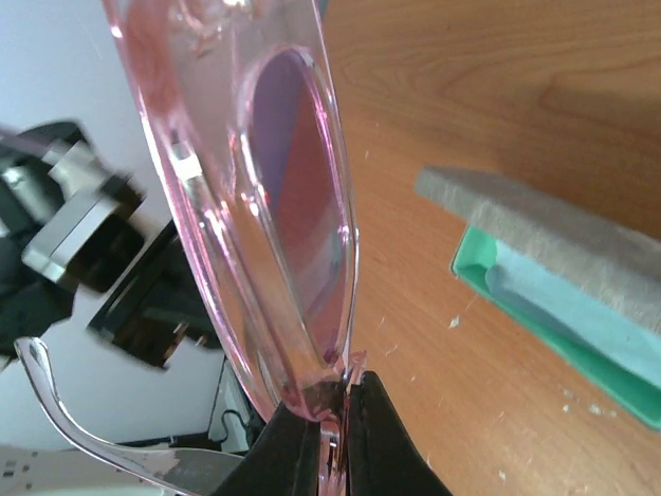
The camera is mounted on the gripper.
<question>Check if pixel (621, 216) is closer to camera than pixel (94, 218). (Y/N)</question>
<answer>N</answer>
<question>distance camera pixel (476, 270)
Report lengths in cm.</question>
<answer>About 30.7 cm.</answer>
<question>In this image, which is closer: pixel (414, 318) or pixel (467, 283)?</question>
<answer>Looks like pixel (467, 283).</answer>
